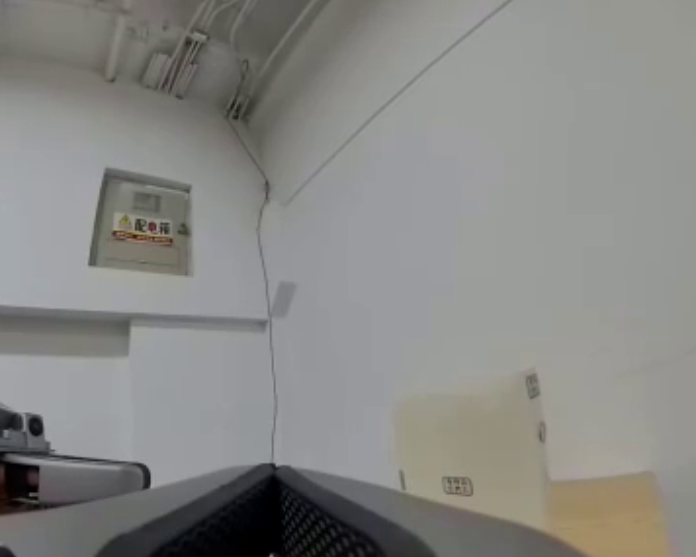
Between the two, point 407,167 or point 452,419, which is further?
point 407,167

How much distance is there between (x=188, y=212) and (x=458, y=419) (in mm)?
1467

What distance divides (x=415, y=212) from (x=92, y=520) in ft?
3.68

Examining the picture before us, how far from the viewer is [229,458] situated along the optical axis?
102.2 cm

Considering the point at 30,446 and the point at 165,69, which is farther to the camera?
the point at 165,69

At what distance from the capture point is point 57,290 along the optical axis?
0.78 metres

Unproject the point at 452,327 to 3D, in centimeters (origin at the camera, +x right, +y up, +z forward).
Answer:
(33.0, -14.7, 93.2)

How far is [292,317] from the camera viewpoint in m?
1.45

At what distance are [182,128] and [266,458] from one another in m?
1.91

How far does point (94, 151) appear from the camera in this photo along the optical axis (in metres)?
1.09

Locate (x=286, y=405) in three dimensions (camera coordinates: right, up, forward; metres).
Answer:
(-0.282, -0.619, 1.335)

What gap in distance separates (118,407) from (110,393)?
6.4cm

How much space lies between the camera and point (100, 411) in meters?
0.80

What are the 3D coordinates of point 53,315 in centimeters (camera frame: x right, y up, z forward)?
(-112.7, -11.8, 78.6)

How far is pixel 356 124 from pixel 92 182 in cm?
126.2

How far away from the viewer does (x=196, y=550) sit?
0.176 feet

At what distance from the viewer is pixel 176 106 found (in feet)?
5.21

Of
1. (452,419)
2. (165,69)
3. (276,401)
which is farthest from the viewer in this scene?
(165,69)

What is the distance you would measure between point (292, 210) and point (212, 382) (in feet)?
3.18

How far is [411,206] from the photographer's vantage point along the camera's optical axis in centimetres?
109.7

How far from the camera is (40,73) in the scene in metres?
0.99

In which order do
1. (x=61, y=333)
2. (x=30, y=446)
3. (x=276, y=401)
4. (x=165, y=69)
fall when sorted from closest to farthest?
(x=30, y=446) → (x=61, y=333) → (x=276, y=401) → (x=165, y=69)

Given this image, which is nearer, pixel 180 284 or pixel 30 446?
pixel 30 446
